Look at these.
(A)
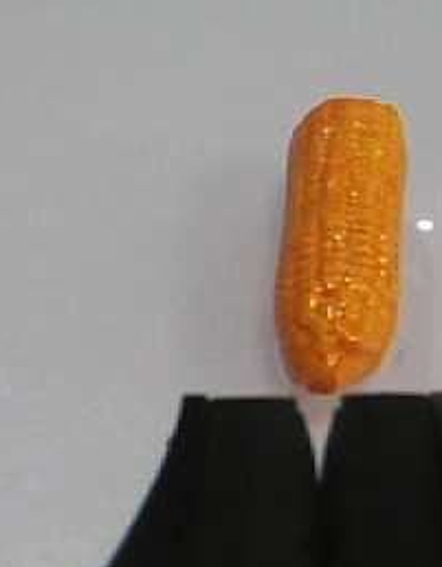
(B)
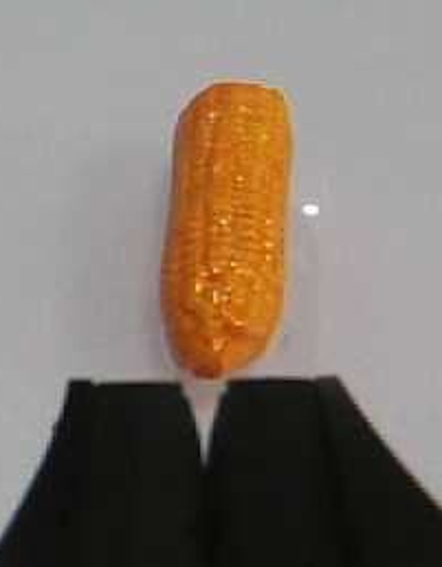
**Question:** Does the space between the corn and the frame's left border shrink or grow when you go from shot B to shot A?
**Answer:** Grow.

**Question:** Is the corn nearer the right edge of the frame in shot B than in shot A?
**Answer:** No.

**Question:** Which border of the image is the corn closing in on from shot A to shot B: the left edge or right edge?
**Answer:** Left edge.

